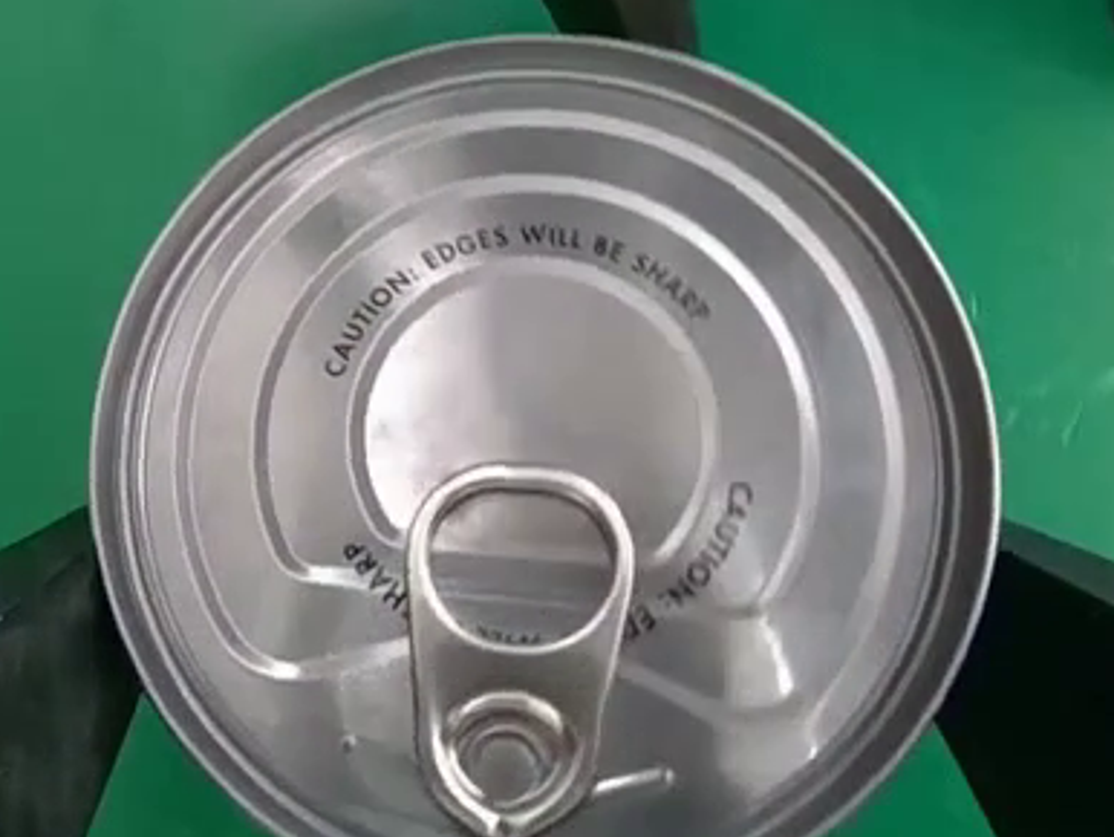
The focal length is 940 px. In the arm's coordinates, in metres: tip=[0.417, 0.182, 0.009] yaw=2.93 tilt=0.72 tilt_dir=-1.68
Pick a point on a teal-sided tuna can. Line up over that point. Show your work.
Teal-sided tuna can: at (546, 408)
Going straight down, the gripper lands at: (549, 539)
Error right in the picture ≈ 0.001 m
Error up in the picture ≈ 0.009 m
Picture right, in the arm's axes = (cos(yaw), sin(yaw)) = (cos(2.93), sin(2.93)) = (-0.978, 0.210)
Picture up, in the arm's axes = (-sin(yaw), cos(yaw)) = (-0.210, -0.978)
Move = error right × picture right + error up × picture up = 0.001 × (-0.978, 0.210) + 0.009 × (-0.210, -0.978) = (-0.003, -0.009) m
Target = tip + move = (0.417, 0.182) + (-0.003, -0.009) = (0.414, 0.173) m
Length of the move = √((-0.003)² + (-0.009)²) = 0.009 m
Lined up to begin with (within 0.02 m)? 0.009 < 0.02, so yes
